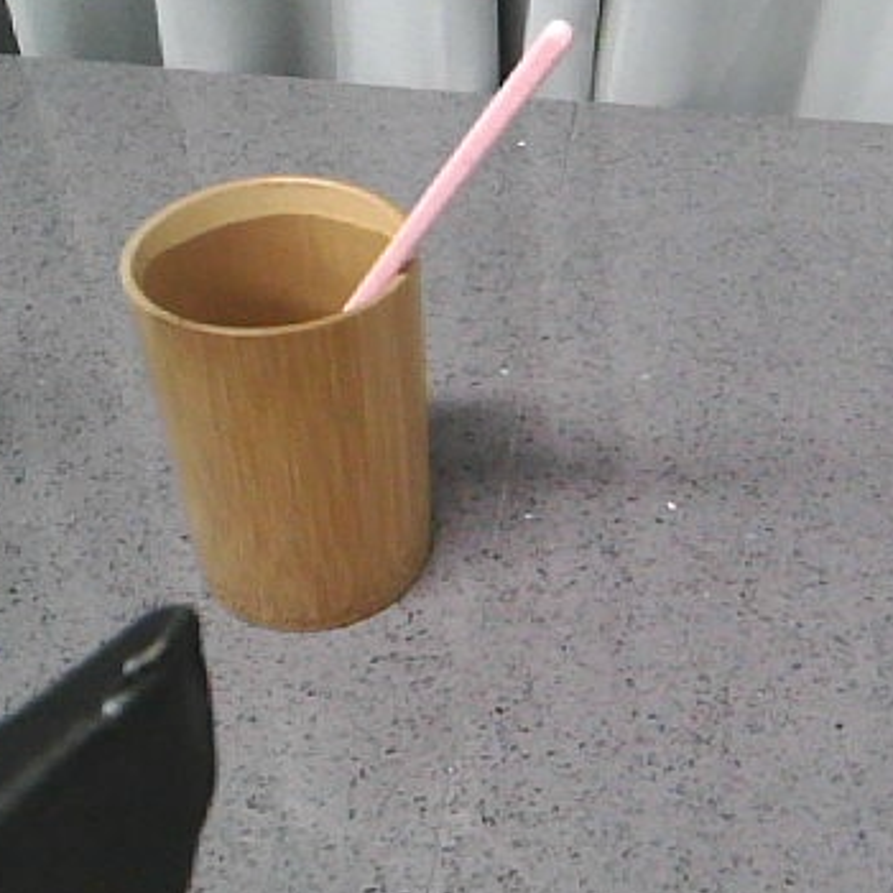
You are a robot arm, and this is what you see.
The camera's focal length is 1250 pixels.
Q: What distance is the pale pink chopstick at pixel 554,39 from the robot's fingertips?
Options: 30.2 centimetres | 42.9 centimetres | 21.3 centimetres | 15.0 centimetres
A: 21.3 centimetres
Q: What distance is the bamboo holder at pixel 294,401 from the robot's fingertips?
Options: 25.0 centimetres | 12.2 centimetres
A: 25.0 centimetres
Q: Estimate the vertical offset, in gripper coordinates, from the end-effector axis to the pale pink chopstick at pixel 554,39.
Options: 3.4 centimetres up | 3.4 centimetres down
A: 3.4 centimetres up
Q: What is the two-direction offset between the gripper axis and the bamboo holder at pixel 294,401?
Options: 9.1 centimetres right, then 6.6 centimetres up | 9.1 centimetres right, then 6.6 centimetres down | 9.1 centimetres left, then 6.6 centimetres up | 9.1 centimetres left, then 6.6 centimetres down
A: 9.1 centimetres left, then 6.6 centimetres down
